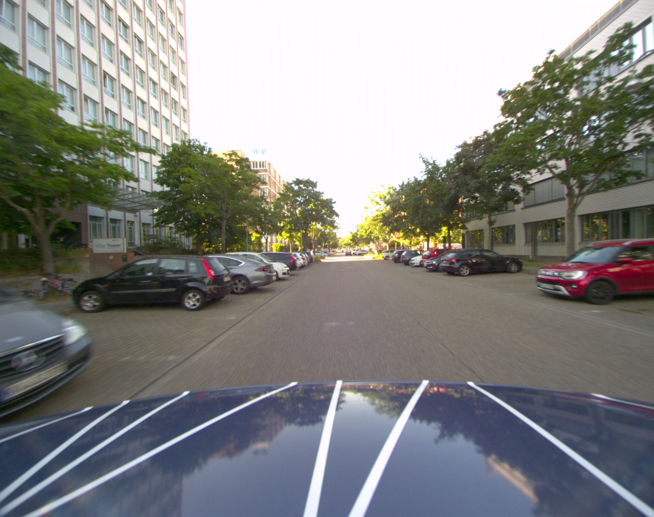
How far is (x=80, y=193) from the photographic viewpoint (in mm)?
9584

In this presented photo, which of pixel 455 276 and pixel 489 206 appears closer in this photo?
pixel 455 276

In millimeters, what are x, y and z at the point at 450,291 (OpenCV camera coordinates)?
(4665, 1239, 9330)

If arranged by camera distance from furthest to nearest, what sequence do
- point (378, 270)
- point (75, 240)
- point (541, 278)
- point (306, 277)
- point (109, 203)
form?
point (75, 240) → point (378, 270) → point (306, 277) → point (109, 203) → point (541, 278)

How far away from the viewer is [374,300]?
8204 mm

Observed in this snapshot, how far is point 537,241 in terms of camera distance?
18514 millimetres

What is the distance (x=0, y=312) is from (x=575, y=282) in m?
10.6

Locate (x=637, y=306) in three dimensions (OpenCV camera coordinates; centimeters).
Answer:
(795, 122, 612)

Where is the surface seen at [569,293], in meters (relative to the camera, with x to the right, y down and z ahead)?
(6.31, 0.92, 6.30)

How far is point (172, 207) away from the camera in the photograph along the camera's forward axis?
23511mm

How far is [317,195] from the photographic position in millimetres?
33058

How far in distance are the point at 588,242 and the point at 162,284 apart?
25.5 m

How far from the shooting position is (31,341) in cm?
283

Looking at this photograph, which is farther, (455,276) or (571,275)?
(455,276)

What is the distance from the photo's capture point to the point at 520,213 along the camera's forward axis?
23.8m

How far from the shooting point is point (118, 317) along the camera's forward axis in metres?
7.02

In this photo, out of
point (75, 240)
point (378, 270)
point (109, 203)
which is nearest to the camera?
point (109, 203)

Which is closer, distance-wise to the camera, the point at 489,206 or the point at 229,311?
the point at 229,311

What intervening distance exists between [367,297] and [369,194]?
36.9 m

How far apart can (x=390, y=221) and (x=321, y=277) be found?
21107 millimetres

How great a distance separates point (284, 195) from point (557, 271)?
106ft

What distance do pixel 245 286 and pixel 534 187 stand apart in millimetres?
26347

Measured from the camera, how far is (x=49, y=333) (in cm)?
310
